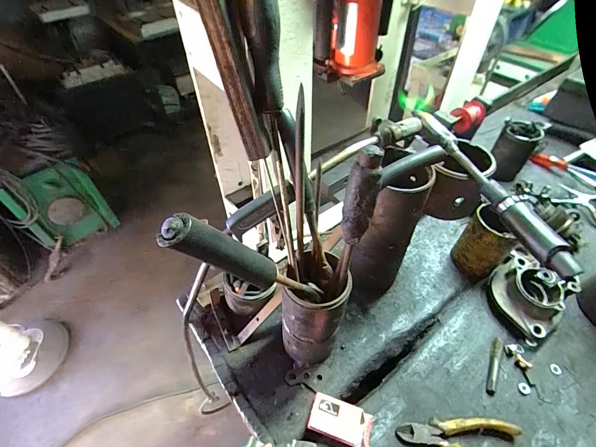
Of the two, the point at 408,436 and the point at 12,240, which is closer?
the point at 408,436

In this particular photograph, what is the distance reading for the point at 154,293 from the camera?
1.545 metres

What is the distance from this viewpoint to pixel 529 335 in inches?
19.11

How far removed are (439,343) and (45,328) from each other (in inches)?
64.81

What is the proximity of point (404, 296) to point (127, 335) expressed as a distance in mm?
1329

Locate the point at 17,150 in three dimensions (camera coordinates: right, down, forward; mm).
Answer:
(-1179, -309, 1342)

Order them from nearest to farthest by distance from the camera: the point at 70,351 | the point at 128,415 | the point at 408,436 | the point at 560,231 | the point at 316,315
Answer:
the point at 316,315
the point at 408,436
the point at 560,231
the point at 128,415
the point at 70,351

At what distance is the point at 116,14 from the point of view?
1.736m

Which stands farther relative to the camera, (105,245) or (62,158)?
(105,245)

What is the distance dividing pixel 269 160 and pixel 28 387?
1.506 meters

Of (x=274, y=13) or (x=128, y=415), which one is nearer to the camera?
(x=274, y=13)

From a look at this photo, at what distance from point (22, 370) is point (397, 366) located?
1.525 meters

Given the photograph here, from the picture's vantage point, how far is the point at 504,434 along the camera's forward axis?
1.361 ft

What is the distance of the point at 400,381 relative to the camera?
463 mm

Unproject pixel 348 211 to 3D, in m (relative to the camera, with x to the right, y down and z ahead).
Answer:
(0.049, -0.011, 0.310)

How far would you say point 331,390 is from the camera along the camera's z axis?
17.61 inches

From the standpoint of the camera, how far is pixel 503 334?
506 millimetres

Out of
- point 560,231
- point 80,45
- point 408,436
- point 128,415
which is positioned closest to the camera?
point 408,436

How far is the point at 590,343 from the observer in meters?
0.499

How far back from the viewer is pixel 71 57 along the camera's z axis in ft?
6.622

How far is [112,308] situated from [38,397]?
1.331ft

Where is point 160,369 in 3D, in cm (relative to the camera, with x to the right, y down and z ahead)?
(-56.1, 59.6, 130.5)

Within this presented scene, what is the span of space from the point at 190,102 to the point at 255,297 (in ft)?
7.906
